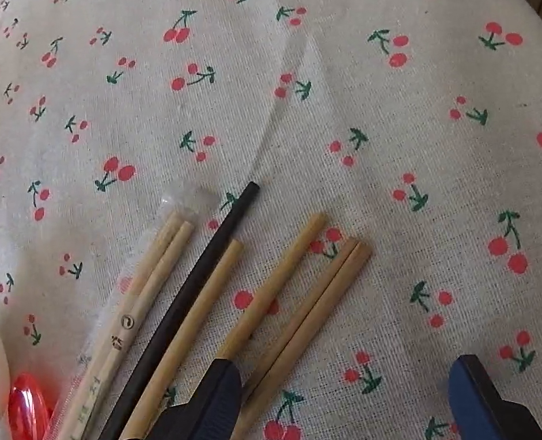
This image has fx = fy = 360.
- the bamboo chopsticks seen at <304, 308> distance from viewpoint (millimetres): 122
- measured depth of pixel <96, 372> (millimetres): 133
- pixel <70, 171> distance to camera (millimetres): 160
